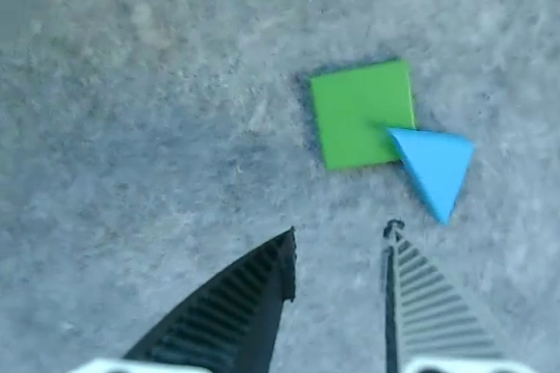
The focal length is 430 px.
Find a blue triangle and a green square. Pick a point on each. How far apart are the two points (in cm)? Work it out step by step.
Blue triangle: pixel (436, 157), depth ≈ 15.5 cm
Green square: pixel (364, 101), depth ≈ 15.6 cm
Difference across the image ≈ 3.2 cm
Depth difference = 15.6 - 15.5 = 0.1 cm
Straight-line distance = √(difference across the image² + depth difference²) = √(3.2² + 0.1²) = 3.2 cm
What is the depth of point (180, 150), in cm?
18.0
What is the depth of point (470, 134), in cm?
16.3
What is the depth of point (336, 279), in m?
0.188
